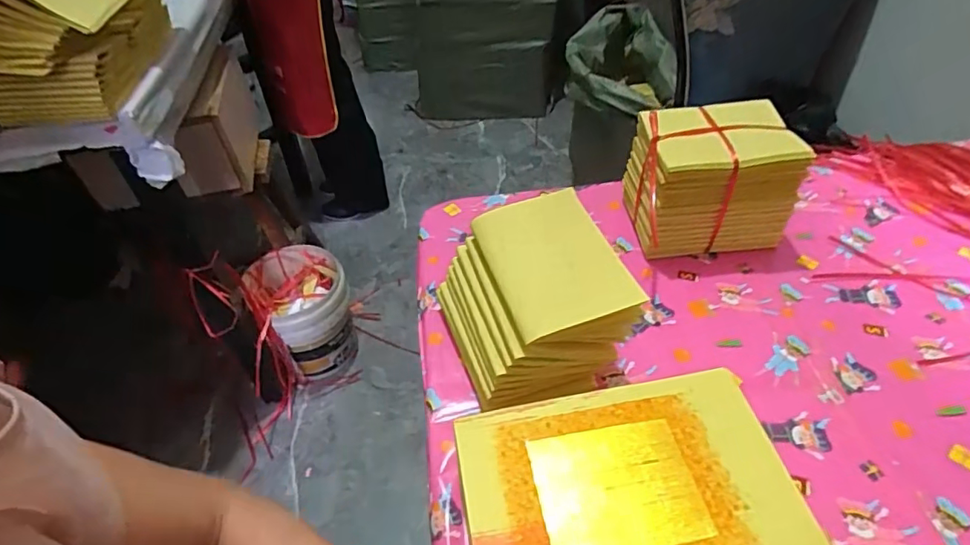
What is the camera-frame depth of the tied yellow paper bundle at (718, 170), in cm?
65.5
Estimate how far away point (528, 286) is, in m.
0.473
